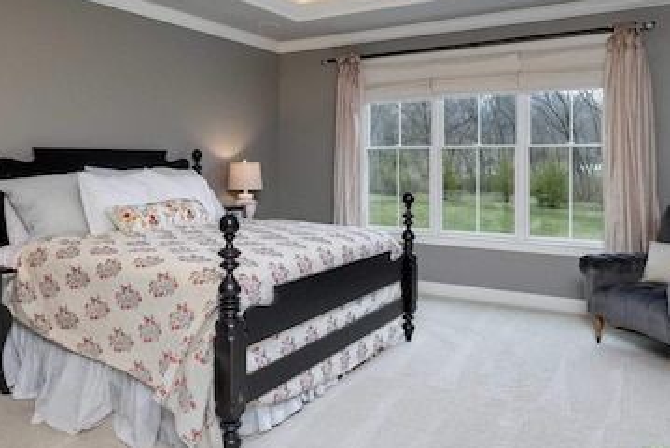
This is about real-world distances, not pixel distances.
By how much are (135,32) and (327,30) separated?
6.34 ft

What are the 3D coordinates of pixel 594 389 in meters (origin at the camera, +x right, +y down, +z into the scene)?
(1.48, 0.93, 3.50)

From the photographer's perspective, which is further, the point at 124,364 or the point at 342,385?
the point at 342,385

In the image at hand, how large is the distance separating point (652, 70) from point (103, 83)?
436 centimetres

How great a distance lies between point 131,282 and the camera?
2.86 m

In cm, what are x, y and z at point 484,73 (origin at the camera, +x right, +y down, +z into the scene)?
(135, -137, 527)

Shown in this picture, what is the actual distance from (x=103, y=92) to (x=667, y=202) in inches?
179

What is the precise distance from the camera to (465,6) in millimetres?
4894

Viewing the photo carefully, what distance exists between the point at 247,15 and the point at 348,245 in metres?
2.77

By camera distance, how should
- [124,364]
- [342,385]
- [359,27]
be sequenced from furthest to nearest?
[359,27], [342,385], [124,364]

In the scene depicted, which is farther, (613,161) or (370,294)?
(613,161)

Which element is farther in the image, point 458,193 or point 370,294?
point 458,193

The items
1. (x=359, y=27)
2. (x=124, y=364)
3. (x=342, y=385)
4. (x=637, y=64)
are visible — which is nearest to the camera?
(x=124, y=364)

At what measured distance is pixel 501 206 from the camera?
214 inches

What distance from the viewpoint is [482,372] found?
3760 millimetres

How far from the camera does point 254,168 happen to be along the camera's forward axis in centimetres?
562

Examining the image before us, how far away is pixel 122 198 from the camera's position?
397cm

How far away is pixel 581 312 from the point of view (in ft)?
16.6

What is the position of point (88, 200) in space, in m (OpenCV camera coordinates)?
(-1.62, -0.16, 3.82)

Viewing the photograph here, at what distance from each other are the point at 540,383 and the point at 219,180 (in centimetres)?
343

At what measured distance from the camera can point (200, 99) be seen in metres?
5.41

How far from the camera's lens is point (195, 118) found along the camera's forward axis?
5.36 m

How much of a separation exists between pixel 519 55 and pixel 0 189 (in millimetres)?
4207
